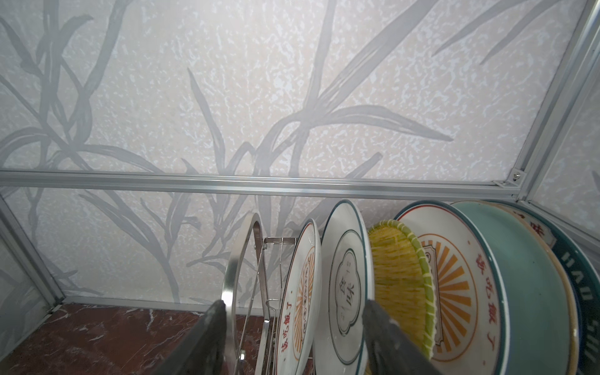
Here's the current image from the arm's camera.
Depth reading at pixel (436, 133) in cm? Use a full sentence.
The range from the camera to pixel (436, 133) is 40.9cm.
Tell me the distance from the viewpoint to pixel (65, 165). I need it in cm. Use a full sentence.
The image puts pixel (65, 165) at a depth of 49.3cm.
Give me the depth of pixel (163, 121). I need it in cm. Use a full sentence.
From where the picture was taken, pixel (163, 121) is about 43.9cm away.
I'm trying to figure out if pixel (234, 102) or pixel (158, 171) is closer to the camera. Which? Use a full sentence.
Checking pixel (234, 102) against pixel (158, 171), the one with less depth is pixel (234, 102).
